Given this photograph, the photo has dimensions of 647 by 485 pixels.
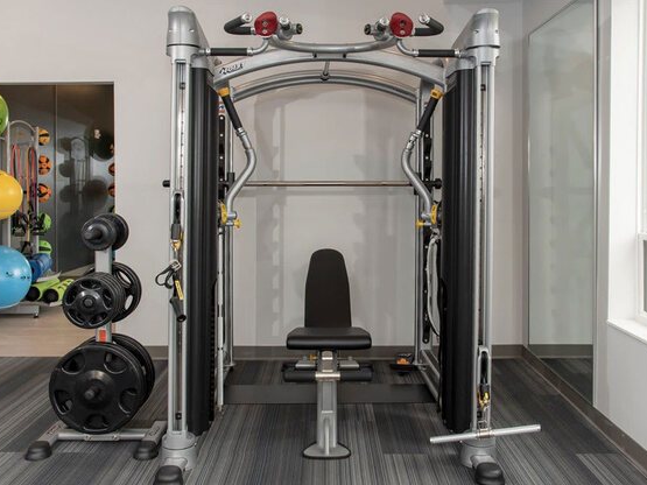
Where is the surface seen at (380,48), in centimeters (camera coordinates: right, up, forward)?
(25, 86, 276)

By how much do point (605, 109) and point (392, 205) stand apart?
1.61 m

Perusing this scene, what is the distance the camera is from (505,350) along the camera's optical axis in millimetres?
4340

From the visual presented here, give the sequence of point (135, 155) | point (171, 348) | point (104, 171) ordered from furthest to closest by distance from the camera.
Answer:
point (104, 171) → point (135, 155) → point (171, 348)

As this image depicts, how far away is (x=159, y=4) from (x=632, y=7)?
9.61ft

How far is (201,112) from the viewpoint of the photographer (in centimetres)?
258

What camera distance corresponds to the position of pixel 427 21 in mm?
2561

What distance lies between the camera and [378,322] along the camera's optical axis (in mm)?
4327

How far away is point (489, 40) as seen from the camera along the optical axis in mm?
2533

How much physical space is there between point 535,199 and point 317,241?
146 centimetres

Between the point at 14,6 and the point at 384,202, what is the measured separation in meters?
2.84

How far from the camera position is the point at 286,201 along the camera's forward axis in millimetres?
4270

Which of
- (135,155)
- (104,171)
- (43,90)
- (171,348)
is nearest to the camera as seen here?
(171,348)

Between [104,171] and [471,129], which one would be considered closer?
[471,129]

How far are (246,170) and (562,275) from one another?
1893 millimetres

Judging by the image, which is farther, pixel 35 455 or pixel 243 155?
pixel 243 155

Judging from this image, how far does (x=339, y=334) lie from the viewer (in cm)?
286

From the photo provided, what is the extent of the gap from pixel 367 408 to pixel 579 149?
1.78 meters

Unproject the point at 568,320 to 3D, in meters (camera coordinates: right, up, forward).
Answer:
(1.36, -0.43, 3.44)

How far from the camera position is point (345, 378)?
2.76 metres

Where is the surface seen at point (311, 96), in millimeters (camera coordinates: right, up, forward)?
(-80, 1003, 4262)

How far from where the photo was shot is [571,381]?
340cm

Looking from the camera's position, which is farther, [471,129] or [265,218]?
[265,218]
